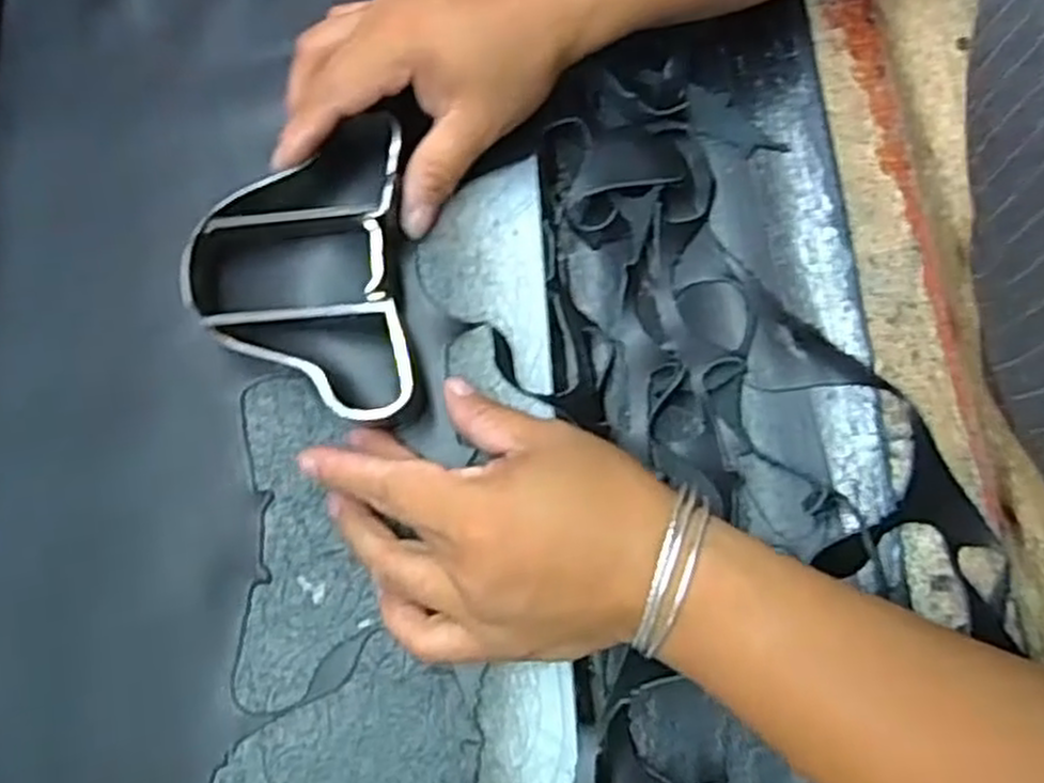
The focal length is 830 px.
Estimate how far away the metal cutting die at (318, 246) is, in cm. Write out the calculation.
Opposite edges: (381, 107), (381, 427)
True size ≈ 13.7 cm
Size in the image = 427 − 107 = 320 px
Distance = focal length × true size / size in the image = 830 × 13.7 / 320 = 35.5 cm
